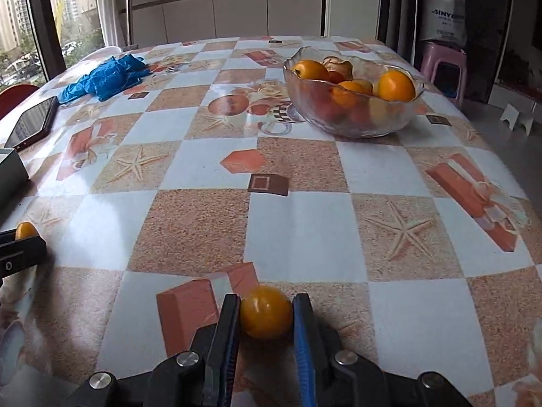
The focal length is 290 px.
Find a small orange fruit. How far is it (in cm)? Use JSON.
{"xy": [396, 86], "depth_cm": 19.7}
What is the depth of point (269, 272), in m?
0.144
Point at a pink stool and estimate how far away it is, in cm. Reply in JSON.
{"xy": [440, 59], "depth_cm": 116.3}
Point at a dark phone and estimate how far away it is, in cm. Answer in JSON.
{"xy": [35, 122], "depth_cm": 29.0}
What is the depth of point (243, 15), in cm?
122.4
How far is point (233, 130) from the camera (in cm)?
23.7
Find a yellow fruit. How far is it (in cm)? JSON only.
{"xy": [265, 308], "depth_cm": 10.8}
